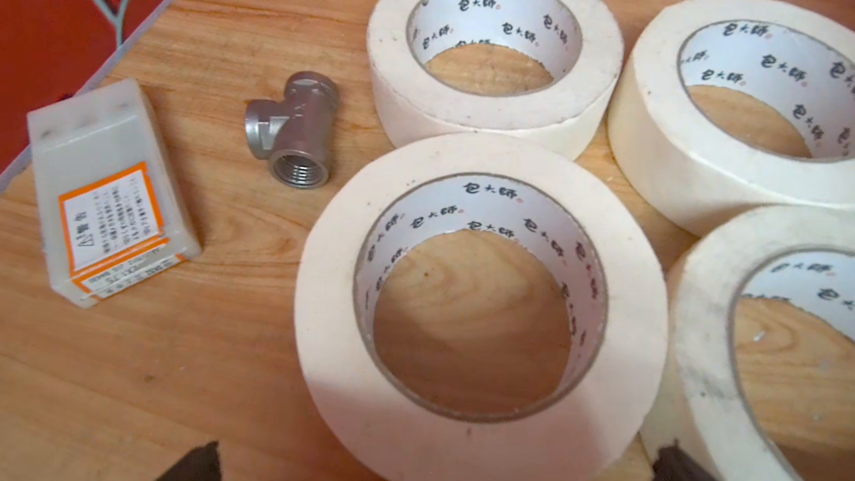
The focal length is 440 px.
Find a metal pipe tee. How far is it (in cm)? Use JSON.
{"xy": [293, 126], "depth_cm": 19.0}
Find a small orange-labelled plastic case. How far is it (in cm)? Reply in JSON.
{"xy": [111, 195], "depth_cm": 17.8}
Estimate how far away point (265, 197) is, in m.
0.199
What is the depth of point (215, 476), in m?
0.096
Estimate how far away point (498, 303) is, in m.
0.173
